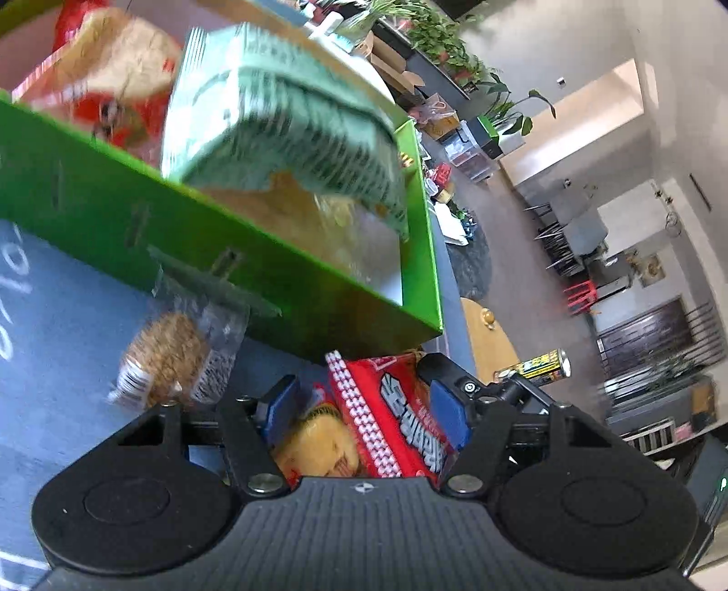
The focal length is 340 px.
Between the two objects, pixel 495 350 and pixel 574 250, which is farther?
pixel 574 250

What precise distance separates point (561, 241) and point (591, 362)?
1.63 metres

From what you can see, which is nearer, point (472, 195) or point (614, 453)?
point (614, 453)

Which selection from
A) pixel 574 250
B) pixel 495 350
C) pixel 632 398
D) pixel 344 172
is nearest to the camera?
pixel 344 172

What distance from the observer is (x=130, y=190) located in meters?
0.07

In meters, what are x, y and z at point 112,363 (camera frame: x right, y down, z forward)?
(-0.091, 0.021, 0.097)

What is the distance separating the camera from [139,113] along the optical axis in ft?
0.32

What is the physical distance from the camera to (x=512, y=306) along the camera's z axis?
2.07 m

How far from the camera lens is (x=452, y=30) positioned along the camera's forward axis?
1651mm

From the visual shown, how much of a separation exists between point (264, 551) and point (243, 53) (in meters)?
0.14

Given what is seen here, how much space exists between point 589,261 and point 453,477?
471.5cm

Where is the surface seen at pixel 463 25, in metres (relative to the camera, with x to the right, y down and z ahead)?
(0.679, -1.892, 1.648)

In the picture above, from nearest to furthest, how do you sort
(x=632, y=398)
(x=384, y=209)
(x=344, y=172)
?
1. (x=344, y=172)
2. (x=384, y=209)
3. (x=632, y=398)

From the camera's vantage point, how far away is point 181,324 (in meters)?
0.09

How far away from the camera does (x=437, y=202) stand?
2.630 ft

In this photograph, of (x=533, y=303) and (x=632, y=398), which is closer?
(x=533, y=303)

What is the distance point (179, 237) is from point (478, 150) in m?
2.40

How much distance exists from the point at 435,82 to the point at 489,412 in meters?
2.41

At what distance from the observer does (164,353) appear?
90mm

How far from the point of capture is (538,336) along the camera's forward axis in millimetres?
2275

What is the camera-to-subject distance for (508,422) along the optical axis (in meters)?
0.08

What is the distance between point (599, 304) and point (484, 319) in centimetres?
508.8

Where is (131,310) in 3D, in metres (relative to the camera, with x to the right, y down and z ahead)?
(-0.090, 0.002, 0.110)
